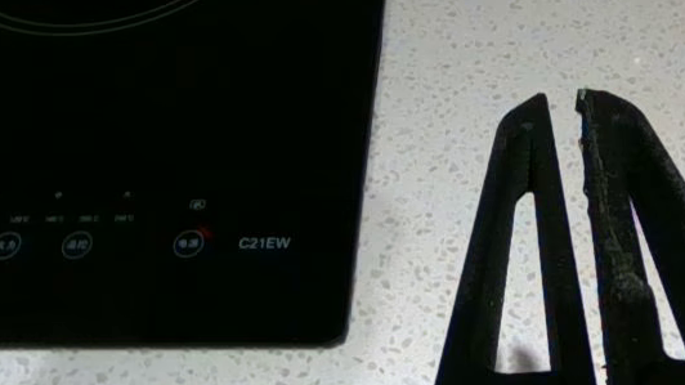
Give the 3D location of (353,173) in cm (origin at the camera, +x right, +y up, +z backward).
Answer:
(0.6, 0.9, -36.6)

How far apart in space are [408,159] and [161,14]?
0.154 metres

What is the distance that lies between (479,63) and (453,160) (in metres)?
0.056

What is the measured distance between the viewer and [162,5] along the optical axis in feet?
1.436

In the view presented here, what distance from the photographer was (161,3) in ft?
1.441

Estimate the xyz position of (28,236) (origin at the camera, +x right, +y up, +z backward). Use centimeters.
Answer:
(-12.7, -1.7, -38.0)

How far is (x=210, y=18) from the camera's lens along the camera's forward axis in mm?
428

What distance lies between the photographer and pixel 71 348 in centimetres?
35.3

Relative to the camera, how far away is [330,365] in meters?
0.328

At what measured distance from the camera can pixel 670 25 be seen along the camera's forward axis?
381mm

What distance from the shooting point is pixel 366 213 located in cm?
35.9

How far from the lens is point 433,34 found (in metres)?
0.404

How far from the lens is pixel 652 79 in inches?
14.50

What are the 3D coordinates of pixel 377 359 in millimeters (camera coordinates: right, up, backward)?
(15, -64, -325)
